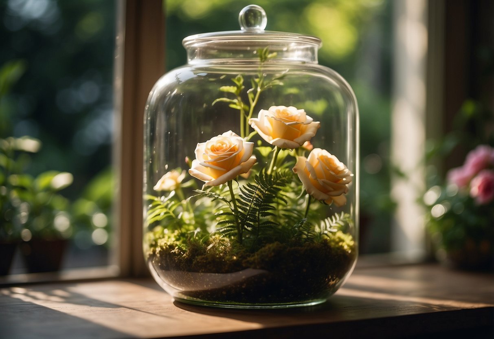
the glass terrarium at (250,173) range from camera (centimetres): 84.9
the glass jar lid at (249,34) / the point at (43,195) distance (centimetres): 36.1
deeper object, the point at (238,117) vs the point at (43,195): point at (43,195)
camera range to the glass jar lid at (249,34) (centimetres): 84.8
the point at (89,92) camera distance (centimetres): 116.2
